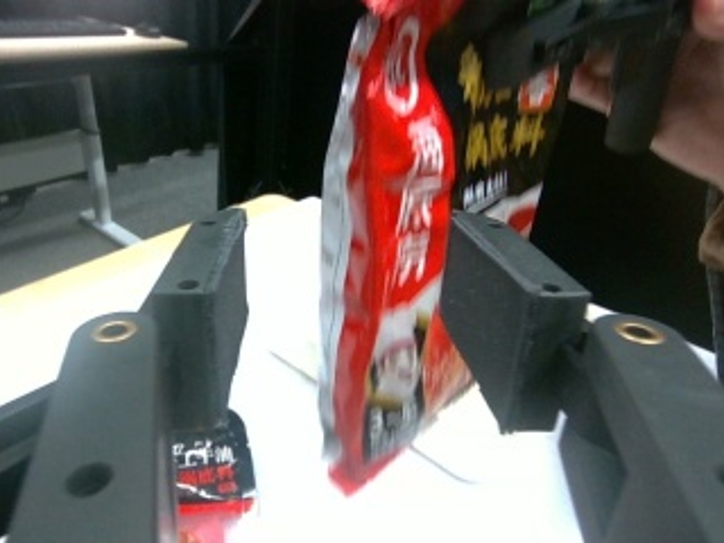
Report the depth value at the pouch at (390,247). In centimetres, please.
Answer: approximately 16.1 cm
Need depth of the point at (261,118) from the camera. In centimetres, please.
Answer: approximately 153.1 cm
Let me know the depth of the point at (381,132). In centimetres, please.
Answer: approximately 14.2 cm
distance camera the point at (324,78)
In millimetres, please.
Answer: approximately 1470 mm
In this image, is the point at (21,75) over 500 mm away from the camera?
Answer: yes
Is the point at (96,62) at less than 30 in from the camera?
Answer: no
